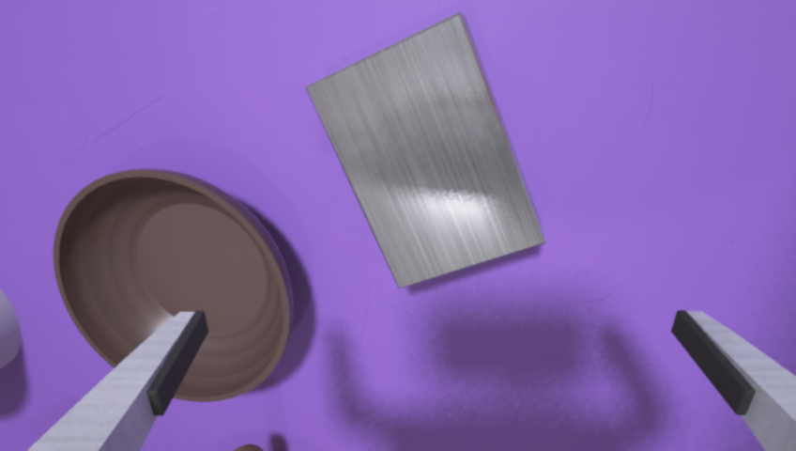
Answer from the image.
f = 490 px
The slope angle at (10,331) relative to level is 89 deg.
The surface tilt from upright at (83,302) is 16 deg.
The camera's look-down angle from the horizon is 67 deg.
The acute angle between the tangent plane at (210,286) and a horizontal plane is 0 deg.
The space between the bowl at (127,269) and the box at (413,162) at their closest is 3.8cm.
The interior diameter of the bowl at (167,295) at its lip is 10.0cm.
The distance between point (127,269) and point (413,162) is 15.0cm.
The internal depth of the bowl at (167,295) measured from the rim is 2.4cm.
